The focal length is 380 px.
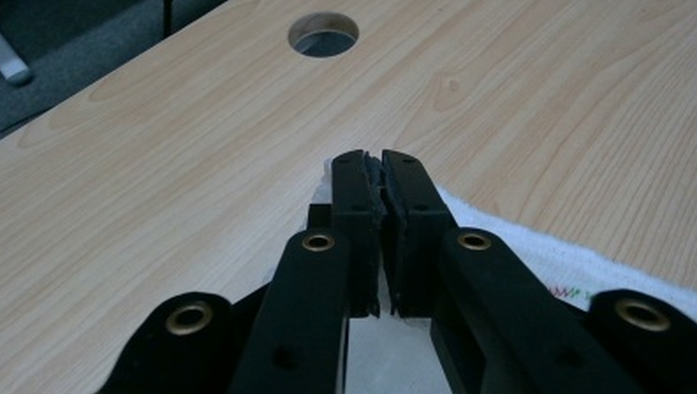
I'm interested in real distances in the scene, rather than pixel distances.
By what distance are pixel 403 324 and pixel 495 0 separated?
0.247 meters

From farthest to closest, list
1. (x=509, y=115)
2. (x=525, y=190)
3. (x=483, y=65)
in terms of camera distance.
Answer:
1. (x=483, y=65)
2. (x=509, y=115)
3. (x=525, y=190)

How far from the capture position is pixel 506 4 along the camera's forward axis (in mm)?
278

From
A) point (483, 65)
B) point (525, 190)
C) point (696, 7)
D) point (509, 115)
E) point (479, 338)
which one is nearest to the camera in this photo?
point (479, 338)

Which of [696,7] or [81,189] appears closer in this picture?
[81,189]

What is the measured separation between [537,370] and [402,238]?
3.8cm

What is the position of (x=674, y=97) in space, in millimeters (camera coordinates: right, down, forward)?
(196, -60, 228)

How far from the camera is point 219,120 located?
23.0 centimetres

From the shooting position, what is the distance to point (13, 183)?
21.2cm

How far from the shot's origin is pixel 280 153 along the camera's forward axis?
21.5 cm

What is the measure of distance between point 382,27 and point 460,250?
236 mm

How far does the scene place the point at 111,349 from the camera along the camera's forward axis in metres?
0.165

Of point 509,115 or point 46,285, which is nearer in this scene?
point 46,285

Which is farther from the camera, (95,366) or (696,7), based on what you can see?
(696,7)

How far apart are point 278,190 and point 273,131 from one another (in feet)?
0.137

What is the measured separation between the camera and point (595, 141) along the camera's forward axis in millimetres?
213

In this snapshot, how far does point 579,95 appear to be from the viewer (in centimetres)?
23.1

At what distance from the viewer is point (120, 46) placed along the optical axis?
1.293 metres

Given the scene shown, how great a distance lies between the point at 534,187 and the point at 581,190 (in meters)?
0.024

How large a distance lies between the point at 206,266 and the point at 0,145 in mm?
161

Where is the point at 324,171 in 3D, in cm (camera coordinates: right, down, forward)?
(-1.2, -1.3, 19.7)

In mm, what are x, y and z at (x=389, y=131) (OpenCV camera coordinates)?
(24, -38, 221)

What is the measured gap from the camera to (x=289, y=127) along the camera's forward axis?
225mm
